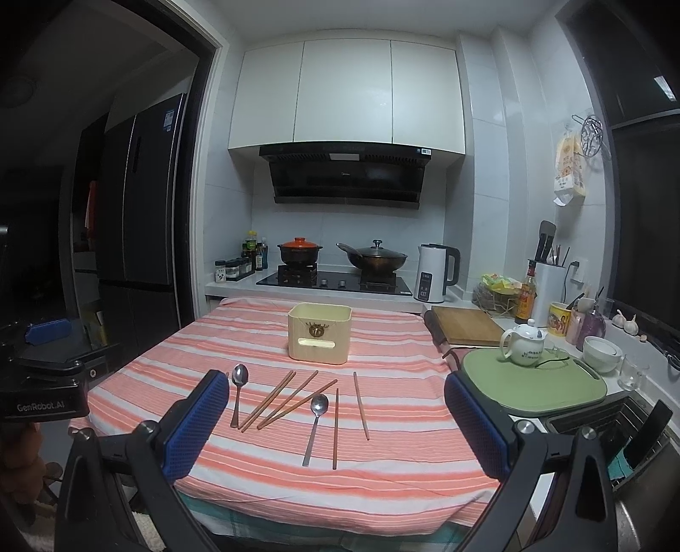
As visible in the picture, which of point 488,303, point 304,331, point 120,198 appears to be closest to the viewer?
point 304,331

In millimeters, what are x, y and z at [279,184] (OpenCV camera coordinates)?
(-335, -648, 1441)

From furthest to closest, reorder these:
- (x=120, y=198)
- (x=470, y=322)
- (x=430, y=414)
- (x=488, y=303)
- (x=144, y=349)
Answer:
1. (x=144, y=349)
2. (x=120, y=198)
3. (x=488, y=303)
4. (x=470, y=322)
5. (x=430, y=414)

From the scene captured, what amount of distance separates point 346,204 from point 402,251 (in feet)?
1.50

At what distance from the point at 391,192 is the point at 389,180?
0.244 feet

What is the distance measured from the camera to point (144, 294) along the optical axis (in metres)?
1.19

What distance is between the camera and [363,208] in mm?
1566

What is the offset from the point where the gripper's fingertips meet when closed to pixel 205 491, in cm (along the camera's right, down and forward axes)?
(-19.4, 25.7, 13.8)

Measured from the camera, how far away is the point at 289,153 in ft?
3.92

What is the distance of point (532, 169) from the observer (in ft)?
2.58

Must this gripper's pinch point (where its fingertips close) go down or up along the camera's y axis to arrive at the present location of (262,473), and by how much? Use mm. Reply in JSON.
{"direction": "down", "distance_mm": 237}

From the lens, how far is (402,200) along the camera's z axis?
143.1cm

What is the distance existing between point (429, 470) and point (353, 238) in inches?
56.59

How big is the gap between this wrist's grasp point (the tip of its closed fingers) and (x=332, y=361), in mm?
565

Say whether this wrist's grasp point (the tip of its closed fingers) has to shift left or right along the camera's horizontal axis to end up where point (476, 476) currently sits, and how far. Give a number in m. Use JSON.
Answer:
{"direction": "right", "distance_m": 0.226}

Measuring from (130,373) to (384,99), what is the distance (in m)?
1.53

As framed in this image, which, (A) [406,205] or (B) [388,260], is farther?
(A) [406,205]

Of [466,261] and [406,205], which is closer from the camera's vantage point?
[466,261]

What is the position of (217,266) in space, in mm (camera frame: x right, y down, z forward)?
(-592, -134, 1214)

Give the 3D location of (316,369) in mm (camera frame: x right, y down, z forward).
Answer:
(-49, 193, 644)

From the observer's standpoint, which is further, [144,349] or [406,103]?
[144,349]

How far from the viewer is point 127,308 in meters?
1.24

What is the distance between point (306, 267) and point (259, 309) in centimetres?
43.9

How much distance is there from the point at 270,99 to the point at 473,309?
4.738 feet

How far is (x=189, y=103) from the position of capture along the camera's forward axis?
34.79 inches

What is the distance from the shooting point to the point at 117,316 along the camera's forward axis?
128.1 cm

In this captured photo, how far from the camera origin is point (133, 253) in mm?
1155
